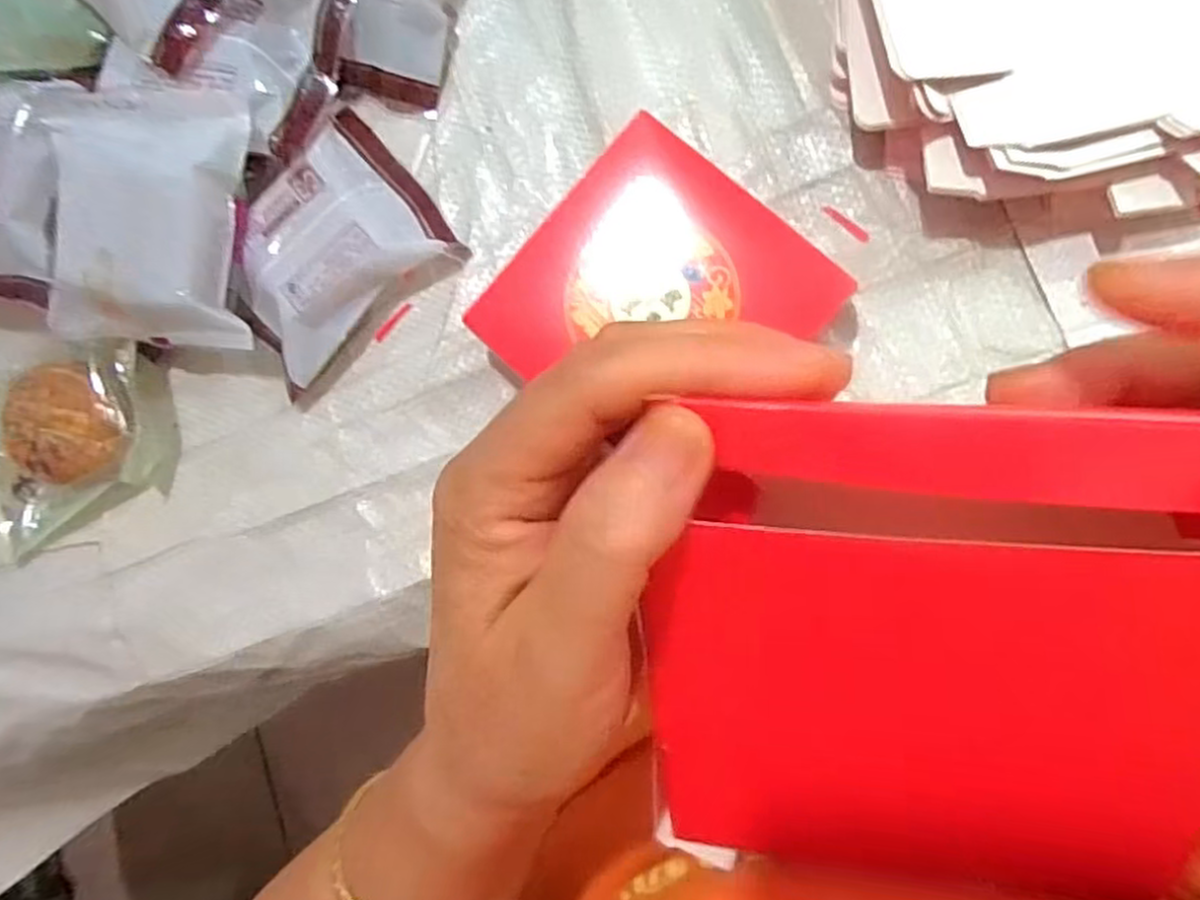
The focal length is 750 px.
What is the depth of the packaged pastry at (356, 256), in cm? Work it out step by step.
Edges: (239, 315), (409, 171)
Actual span: about 11.9 cm
Span in pixels = sqrt((409 - 239)^2 + (315 - 171)^2) = 223 px
Depth = focal length * actual span / span in pixels = 750 * 11.9 / 223 = 40.0 cm
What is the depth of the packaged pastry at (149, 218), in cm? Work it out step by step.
Edges: (148, 88), (148, 340)
Actual span: about 12.8 cm
Span in pixels = 340 - 88 = 252 px
Depth = focal length * actual span / span in pixels = 750 * 12.8 / 252 = 38.1 cm
